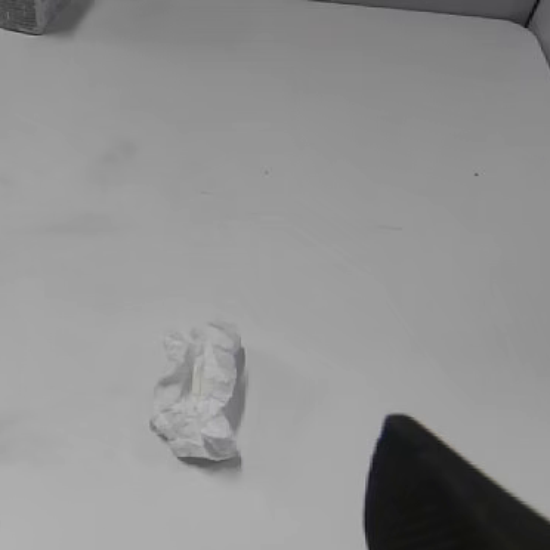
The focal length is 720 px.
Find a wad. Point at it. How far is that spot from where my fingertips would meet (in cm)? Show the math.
Where the fingertips would meet: pixel (185, 480), depth ≈ 12.1 cm
Wad: pixel (200, 391), depth ≈ 37.4 cm
Forward = object depth − fingertip depth = 37.4 − 12.1 = 25.3 cm
Right of the fingertips ≈ 0.5 cm
Down from the fingertips ≈ 0.7 cm
Total distance = √(forward² + right² + down²) = √(25.3² + 0.5² + 0.7²) = 25.3 cm
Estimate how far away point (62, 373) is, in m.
0.38
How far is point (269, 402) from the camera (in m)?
0.38
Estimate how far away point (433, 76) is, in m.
0.57
